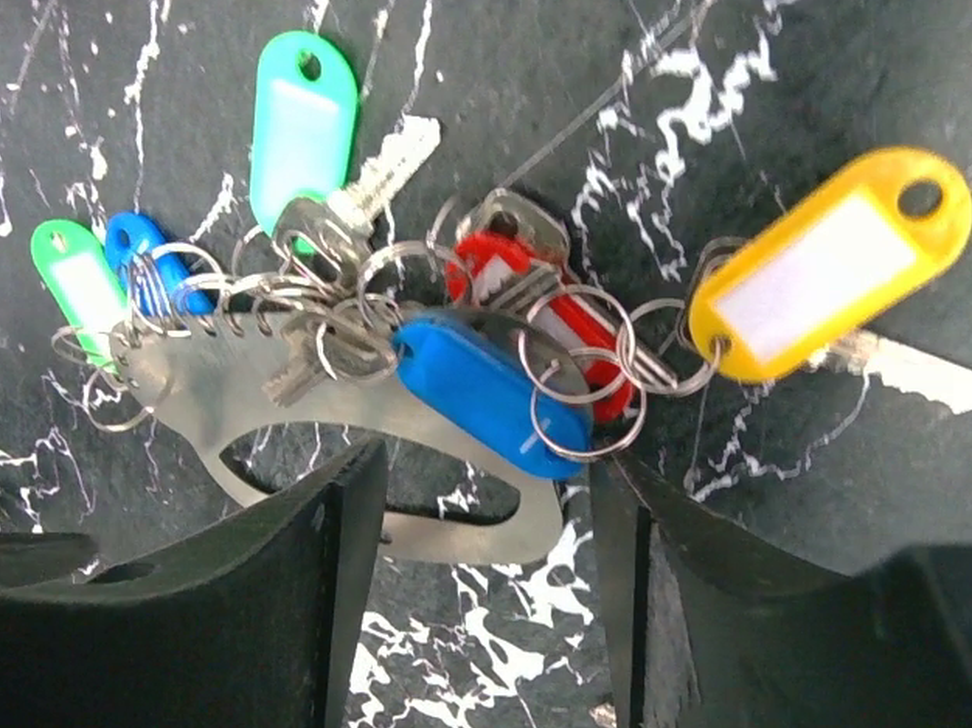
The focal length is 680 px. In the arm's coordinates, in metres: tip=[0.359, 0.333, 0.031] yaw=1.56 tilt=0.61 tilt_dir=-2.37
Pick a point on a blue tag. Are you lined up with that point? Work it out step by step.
Blue tag: pixel (461, 376)
Going straight down, the gripper lands at: (485, 449)
Offset right in the picture: about -0.004 m
Offset up in the picture: about 0.018 m
Picture right, in the arm's axes = (cos(yaw), sin(yaw)) = (cos(1.56), sin(1.56)) = (0.011, 1.000)
Picture up, in the arm's axes = (-sin(yaw), cos(yaw)) = (-1.000, 0.011)
Move = offset right * picture right + offset up * picture up = -0.004 * (0.011, 1.000) + 0.018 * (-1.000, 0.011) = (-0.018, -0.004) m
Target = tip + move = (0.359, 0.333) + (-0.018, -0.004) = (0.341, 0.329) m
Distance to move = sqrt((-0.018)^2 + (-0.004)^2) = 0.018 m
Lined up (within 0.02 m)? 0.018 < 0.02, so yes
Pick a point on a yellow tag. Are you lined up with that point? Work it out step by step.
Yellow tag: pixel (845, 256)
Going straight down, the gripper lands at: (485, 449)
Offset right in the picture: about 0.063 m
Offset up in the picture: about 0.052 m
Picture right, in the arm's axes = (cos(yaw), sin(yaw)) = (cos(1.56), sin(1.56)) = (0.011, 1.000)
Picture up, in the arm's axes = (-sin(yaw), cos(yaw)) = (-1.000, 0.011)
Move = offset right * picture right + offset up * picture up = 0.063 * (0.011, 1.000) + 0.052 * (-1.000, 0.011) = (-0.051, 0.064) m
Target = tip + move = (0.359, 0.333) + (-0.051, 0.064) = (0.308, 0.397) m
Distance to move = sqrt((-0.051)^2 + 0.064^2) = 0.082 m
Lined up (within 0.02 m)? 0.082 >= 0.02, so no
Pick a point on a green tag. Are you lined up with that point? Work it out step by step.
Green tag: pixel (306, 101)
Going straight down, the gripper lands at: (485, 449)
Offset right in the picture: about -0.042 m
Offset up in the picture: about 0.071 m
Picture right, in the arm's axes = (cos(yaw), sin(yaw)) = (cos(1.56), sin(1.56)) = (0.011, 1.000)
Picture up, in the arm's axes = (-sin(yaw), cos(yaw)) = (-1.000, 0.011)
Move = offset right * picture right + offset up * picture up = -0.042 * (0.011, 1.000) + 0.071 * (-1.000, 0.011) = (-0.071, -0.041) m
Target = tip + move = (0.359, 0.333) + (-0.071, -0.041) = (0.288, 0.292) m
Distance to move = sqrt((-0.071)^2 + (-0.041)^2) = 0.082 m
Lined up (within 0.02 m)? 0.082 >= 0.02, so no
